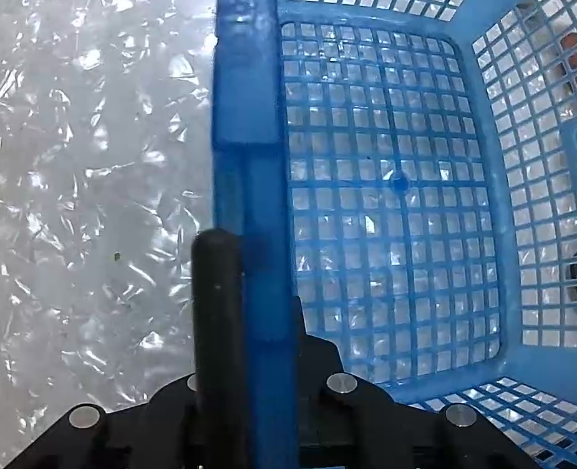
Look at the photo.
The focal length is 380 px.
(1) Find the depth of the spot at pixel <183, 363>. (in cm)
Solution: Around 17.1 centimeters.
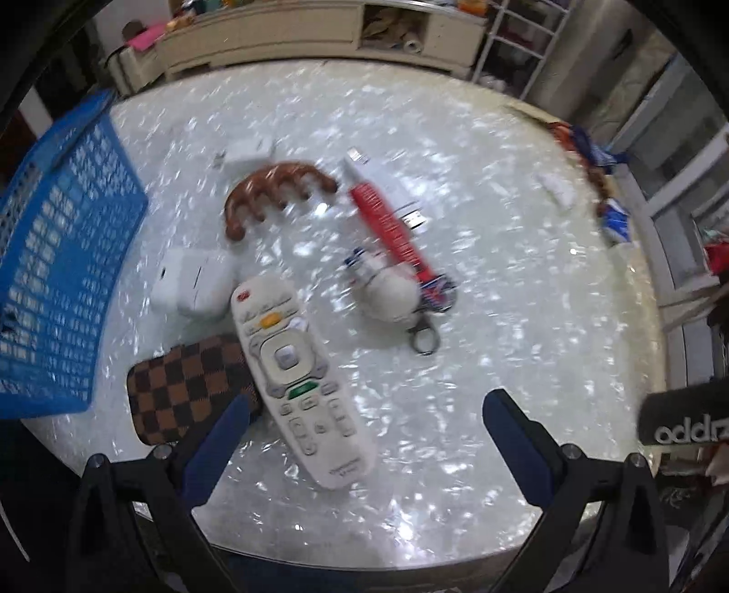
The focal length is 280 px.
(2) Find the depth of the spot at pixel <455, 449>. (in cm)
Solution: Around 17.3 centimeters.
